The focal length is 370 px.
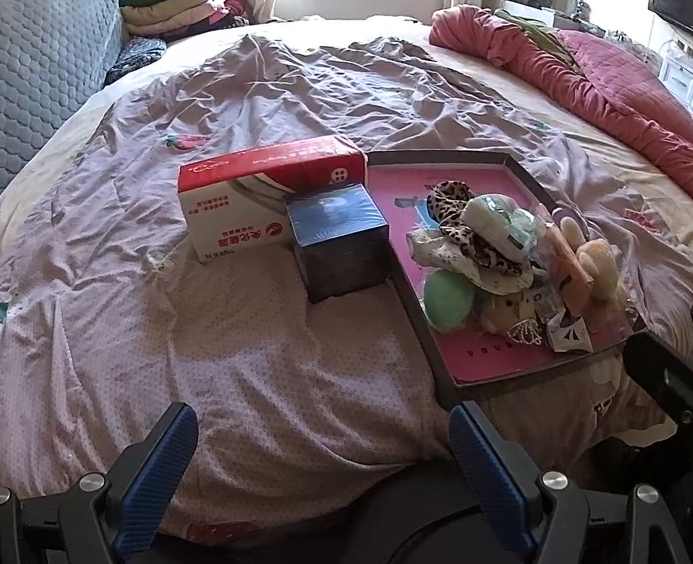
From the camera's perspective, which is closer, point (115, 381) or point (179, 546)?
point (179, 546)

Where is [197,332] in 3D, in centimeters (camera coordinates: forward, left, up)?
(27.9, 12.2, -4.1)

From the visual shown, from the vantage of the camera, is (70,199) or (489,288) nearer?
(489,288)

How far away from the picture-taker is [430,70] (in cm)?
75.7

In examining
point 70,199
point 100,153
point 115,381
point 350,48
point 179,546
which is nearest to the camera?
point 179,546

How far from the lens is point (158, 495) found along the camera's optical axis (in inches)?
2.86

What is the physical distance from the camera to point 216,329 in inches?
11.18

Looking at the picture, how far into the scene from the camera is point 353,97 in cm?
64.6

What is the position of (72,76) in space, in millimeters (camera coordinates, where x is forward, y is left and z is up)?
(774, 855, 685)

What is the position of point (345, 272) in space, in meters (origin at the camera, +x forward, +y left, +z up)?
(0.308, 0.000, 0.008)

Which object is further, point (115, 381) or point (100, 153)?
point (100, 153)

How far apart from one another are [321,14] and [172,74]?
2.42 meters

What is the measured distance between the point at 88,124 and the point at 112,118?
0.572ft

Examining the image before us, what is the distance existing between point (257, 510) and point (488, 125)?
688mm

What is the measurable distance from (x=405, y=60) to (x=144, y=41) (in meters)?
1.27

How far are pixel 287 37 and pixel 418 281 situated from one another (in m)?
1.29

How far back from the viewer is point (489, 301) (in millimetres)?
270

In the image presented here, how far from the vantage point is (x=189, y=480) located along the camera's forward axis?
0.668 ft

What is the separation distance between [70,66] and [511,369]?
4.479 ft

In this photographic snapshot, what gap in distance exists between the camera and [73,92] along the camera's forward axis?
782 mm

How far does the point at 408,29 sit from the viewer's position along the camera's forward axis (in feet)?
4.49

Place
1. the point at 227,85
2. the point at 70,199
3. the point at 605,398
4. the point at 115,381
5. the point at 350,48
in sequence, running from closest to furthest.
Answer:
the point at 115,381 → the point at 605,398 → the point at 70,199 → the point at 227,85 → the point at 350,48

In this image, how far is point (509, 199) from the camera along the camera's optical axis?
290 mm
